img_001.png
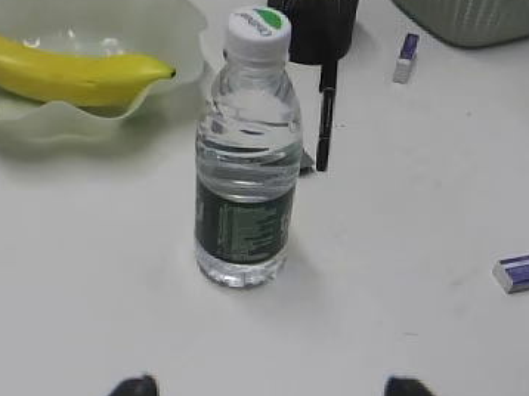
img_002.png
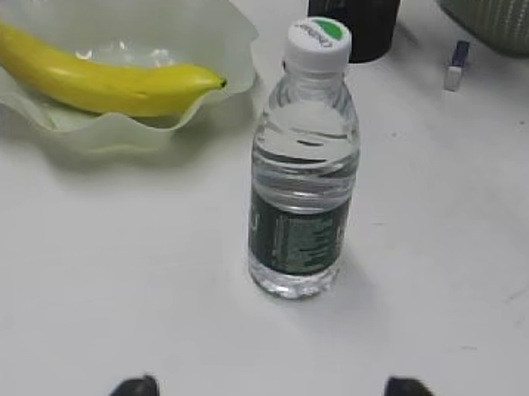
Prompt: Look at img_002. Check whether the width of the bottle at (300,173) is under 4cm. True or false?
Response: false

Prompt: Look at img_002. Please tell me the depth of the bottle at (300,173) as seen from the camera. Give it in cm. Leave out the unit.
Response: 37.8

